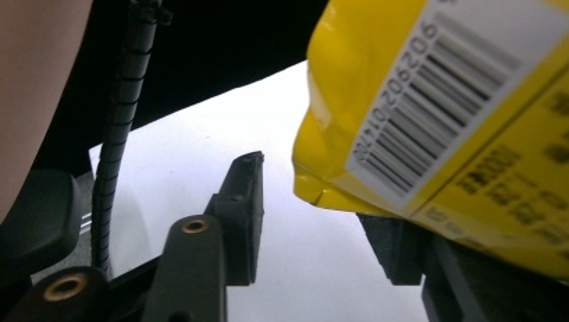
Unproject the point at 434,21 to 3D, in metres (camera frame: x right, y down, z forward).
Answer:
(0.024, -0.022, 0.047)

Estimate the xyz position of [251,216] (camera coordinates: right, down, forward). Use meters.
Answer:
(-0.009, 0.015, 0.080)

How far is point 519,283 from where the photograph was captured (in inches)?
2.11

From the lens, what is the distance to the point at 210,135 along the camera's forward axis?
31.9cm

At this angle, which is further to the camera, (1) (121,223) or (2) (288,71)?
(2) (288,71)

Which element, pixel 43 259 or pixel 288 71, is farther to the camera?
pixel 288 71

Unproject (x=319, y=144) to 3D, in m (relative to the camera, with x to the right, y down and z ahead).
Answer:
(0.010, -0.005, 0.086)

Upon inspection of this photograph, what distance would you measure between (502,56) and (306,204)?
0.678ft

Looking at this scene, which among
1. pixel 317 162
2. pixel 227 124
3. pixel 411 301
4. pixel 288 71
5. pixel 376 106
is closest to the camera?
pixel 376 106

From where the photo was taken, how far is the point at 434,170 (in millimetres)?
64

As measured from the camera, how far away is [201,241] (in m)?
0.066

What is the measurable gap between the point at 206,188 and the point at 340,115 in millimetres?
217

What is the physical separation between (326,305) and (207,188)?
141mm

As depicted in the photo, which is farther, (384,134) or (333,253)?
(333,253)

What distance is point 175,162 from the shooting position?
29.9 centimetres

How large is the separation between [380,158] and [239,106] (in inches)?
11.55

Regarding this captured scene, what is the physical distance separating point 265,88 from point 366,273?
24.6 centimetres

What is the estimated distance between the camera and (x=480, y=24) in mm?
49

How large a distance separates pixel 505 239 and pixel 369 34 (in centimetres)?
5.2

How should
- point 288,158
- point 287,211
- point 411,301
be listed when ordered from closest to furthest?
point 411,301, point 287,211, point 288,158

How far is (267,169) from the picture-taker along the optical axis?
27.9cm

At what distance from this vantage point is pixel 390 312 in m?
0.185

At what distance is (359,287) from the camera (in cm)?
19.7
